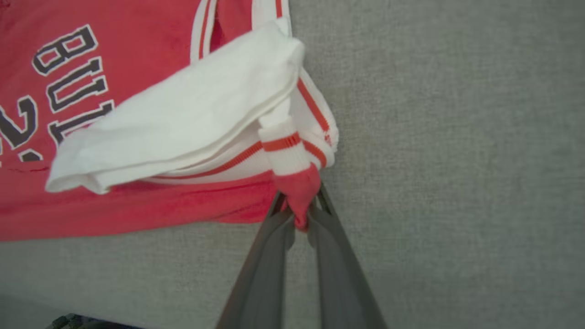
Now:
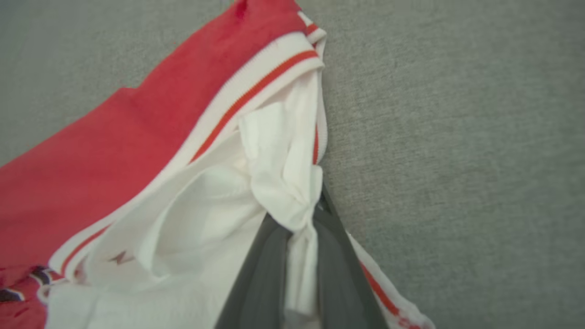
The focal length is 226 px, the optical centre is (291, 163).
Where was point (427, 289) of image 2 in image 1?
[384, 185]
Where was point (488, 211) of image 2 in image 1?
[443, 130]
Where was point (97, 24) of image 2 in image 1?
out of view
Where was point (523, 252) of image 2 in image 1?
[465, 165]
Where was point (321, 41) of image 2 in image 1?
out of view
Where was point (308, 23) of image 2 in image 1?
out of view
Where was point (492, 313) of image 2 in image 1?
[433, 208]
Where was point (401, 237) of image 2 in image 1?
[370, 145]
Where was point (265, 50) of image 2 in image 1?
out of view
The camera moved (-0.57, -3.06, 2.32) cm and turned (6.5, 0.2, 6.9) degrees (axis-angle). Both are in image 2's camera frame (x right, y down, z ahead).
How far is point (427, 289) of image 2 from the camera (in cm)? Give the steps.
Same point in image 1: (384, 185)
Lens distortion: small
Without the rotation = (384, 185) rotated by (-6.5, -0.2, -6.9) degrees = (388, 200)
Shift in y = 200 − 289 = -89 px
Pixels from centre = 200 − 163 = 37 px
Depth = (focal length × move down − pixels from centre × move ahead) / shift = (226 × (-3.06) − 37 × 2.32) / (-89) = (-691.56 − 85.84) / (-89) = -777.4 / (-89) = 8.7 cm
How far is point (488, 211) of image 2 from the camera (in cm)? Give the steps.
Same point in image 1: (443, 130)
Lens distortion: too large to triangulate
Depth ≈ 8.4 cm
